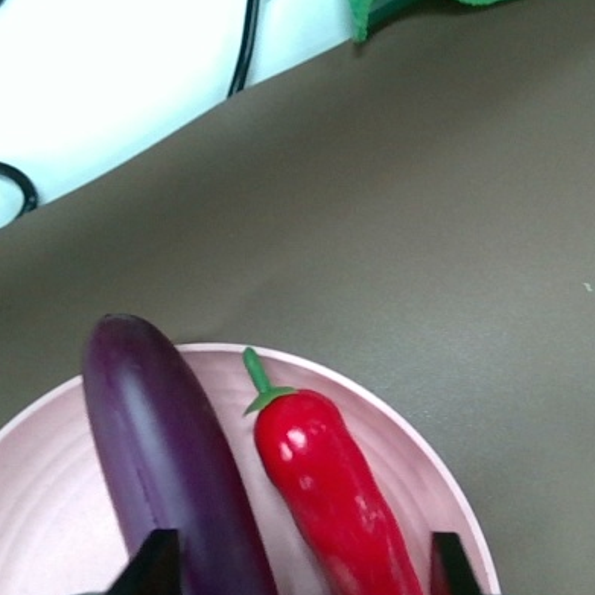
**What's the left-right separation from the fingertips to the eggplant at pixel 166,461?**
It's 3.8 cm to the left.

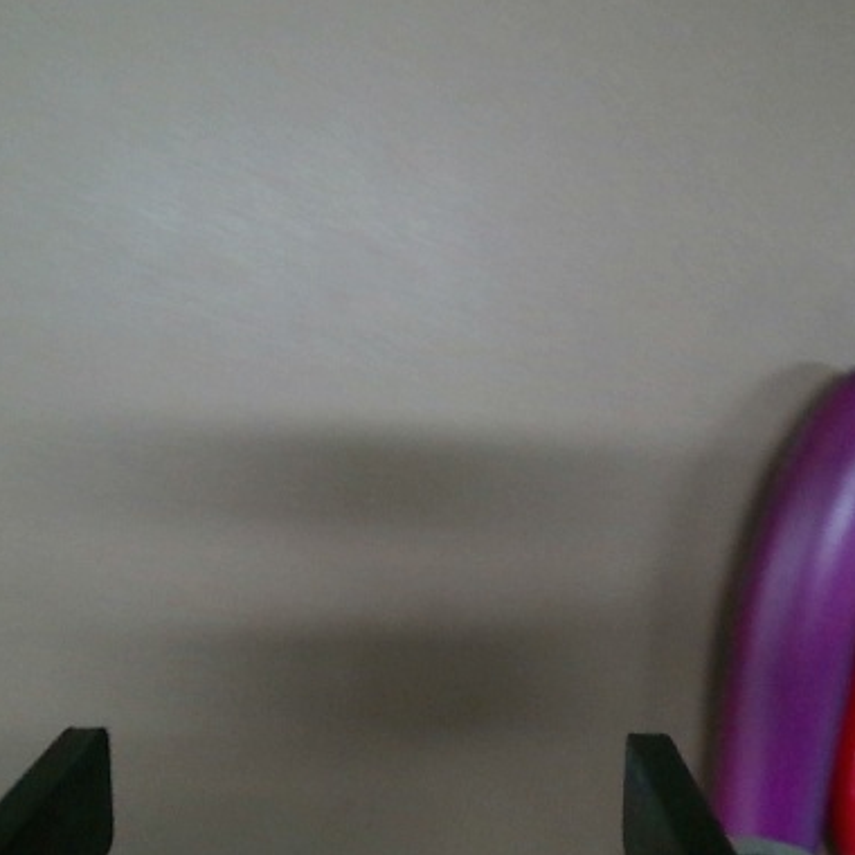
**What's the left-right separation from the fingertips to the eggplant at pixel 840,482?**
It's 14.2 cm to the right.

